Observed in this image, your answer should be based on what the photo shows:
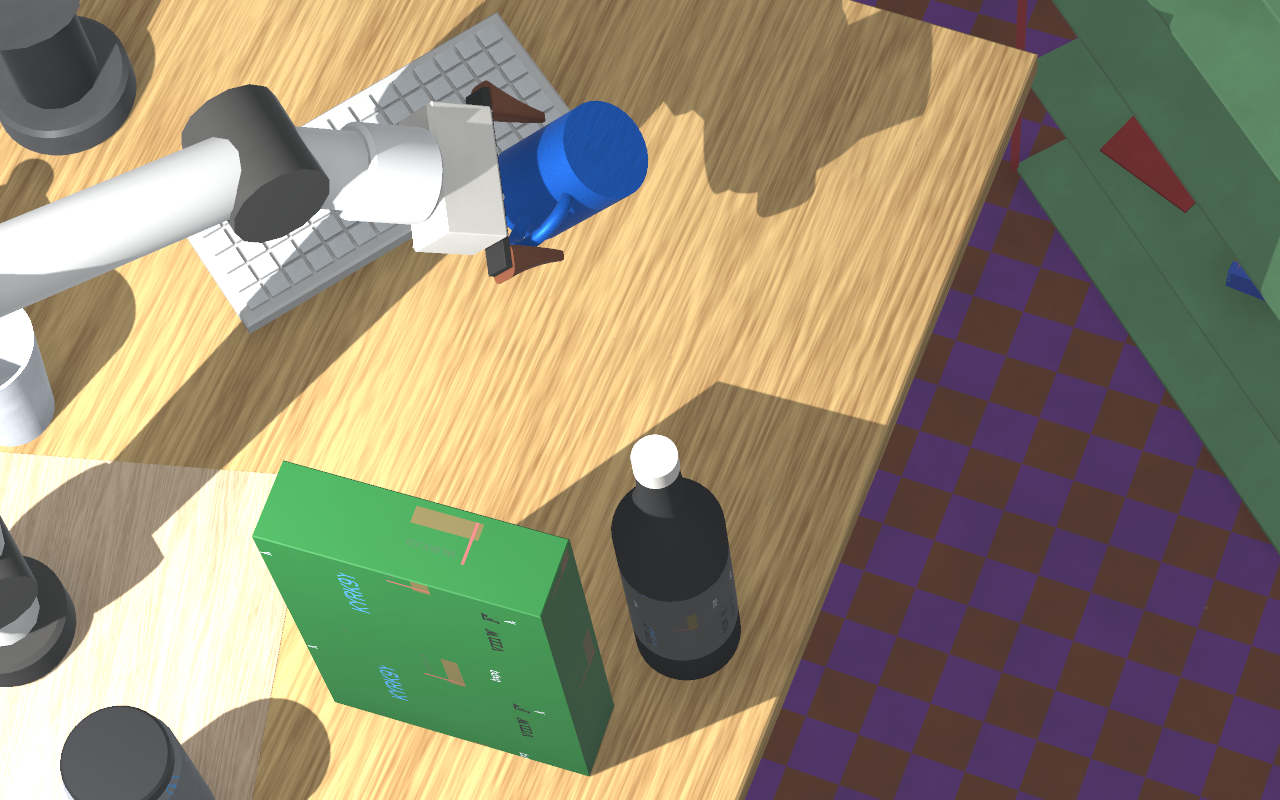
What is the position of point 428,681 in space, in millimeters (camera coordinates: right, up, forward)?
(-143, -190, 2106)

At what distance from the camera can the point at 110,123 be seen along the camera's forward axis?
7.973ft

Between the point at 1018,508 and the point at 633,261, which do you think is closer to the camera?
the point at 633,261

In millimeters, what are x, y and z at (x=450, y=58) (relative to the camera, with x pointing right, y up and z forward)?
(-148, 267, 2431)

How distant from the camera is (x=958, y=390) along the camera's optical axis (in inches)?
119.37

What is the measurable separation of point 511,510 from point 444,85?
14.17 inches

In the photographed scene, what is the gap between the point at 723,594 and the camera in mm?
2110

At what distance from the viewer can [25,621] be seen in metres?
2.217

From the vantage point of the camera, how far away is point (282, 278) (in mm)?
2359

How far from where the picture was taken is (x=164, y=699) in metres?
2.236

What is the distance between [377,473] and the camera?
2.300m

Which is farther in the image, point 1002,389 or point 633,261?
point 1002,389

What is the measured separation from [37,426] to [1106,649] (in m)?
1.080

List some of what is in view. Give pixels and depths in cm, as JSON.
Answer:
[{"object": "bottle", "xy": [675, 566], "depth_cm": 203.4}]

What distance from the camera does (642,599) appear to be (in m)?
2.087

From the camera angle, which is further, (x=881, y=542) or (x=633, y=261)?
(x=881, y=542)

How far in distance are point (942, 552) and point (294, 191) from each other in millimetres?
1111

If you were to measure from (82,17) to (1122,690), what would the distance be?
44.84 inches
